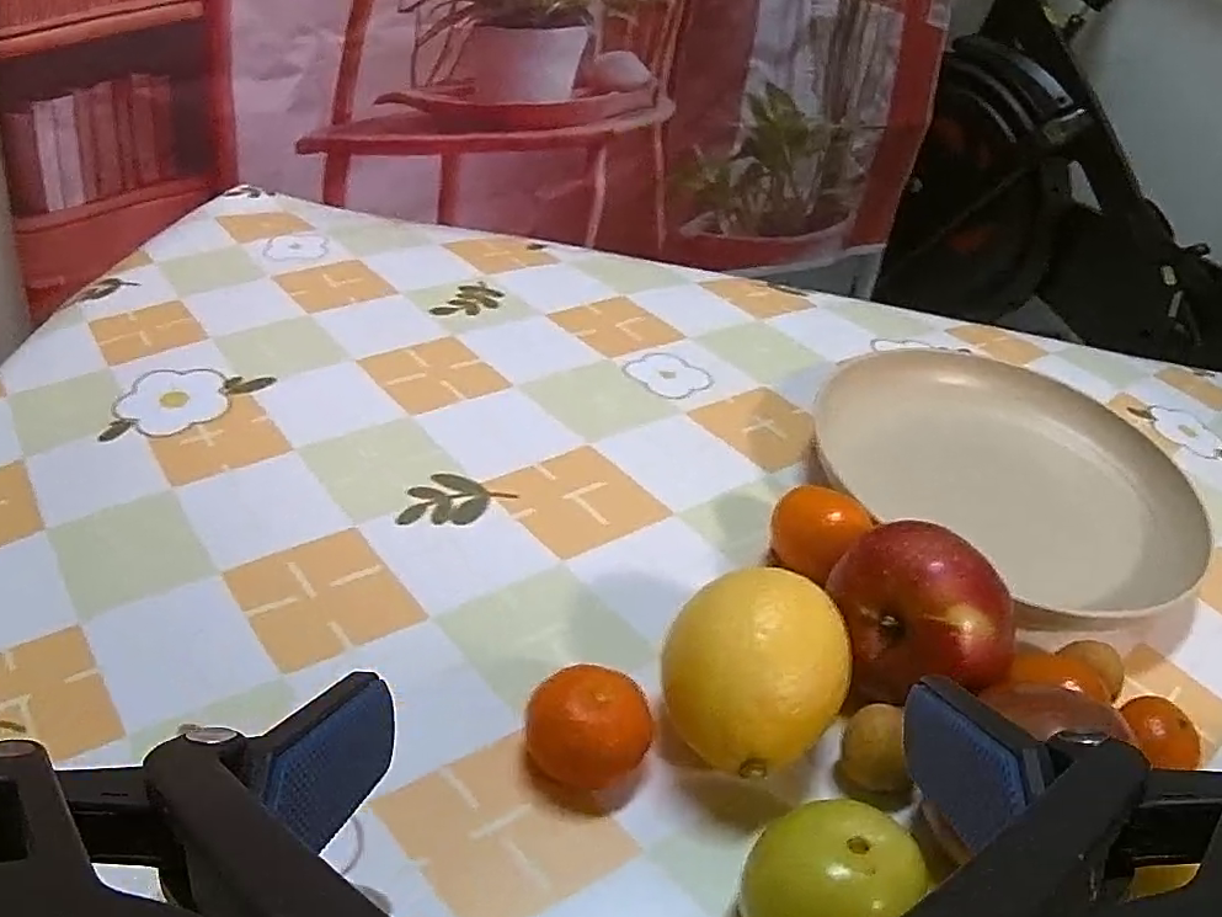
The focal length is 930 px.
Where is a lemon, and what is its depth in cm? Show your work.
Position in the image: (756, 657)
Edges: (691, 748), (819, 587)
Size in the image = sqrt((819 - 691)**2 + (748 - 587)**2) = 206 px
True size ~ 6.0 cm
Depth = focal length * true size / size in the image = 930 * 6.0 / 206 = 27.1 cm
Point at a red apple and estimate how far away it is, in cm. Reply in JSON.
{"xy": [926, 607], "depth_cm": 27.0}
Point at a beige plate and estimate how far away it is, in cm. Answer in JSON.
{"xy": [1097, 534], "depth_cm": 39.2}
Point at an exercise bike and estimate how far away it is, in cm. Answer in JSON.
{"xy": [994, 229], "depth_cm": 138.4}
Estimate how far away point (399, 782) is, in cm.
25.2
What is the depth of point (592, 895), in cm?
23.2
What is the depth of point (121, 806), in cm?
8.5
